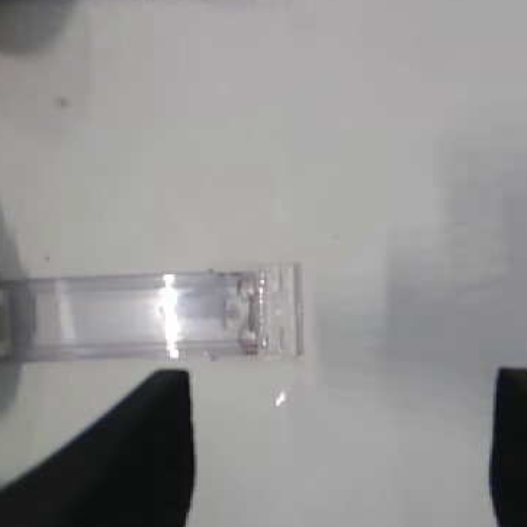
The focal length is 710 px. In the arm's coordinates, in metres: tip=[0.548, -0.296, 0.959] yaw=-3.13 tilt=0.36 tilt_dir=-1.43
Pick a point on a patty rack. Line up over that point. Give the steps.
Patty rack: pixel (122, 315)
Where the gripper would land: (359, 322)
Offset right in the image ~ -0.100 m
Offset up in the image ~ 0.001 m
Image right, in the arm's axes = (cos(yaw), sin(yaw)) = (cos(-3.13), sin(-3.13)) = (-1.000, -0.012)
Image up, in the arm's axes = (-sin(yaw), cos(yaw)) = (0.012, -1.000)
Move = offset right * image right + offset up * image up = -0.100 * (-1.000, -0.012) + 0.001 * (0.012, -1.000) = (0.100, 0.000) m
Target = tip + move = (0.548, -0.296) + (0.100, 0.000) = (0.648, -0.296) m
Length of the move = sqrt(0.100**2 + 0.000**2) = 0.100 m
Already lined up (within 0.02 m)? 0.100 >= 0.02, so no
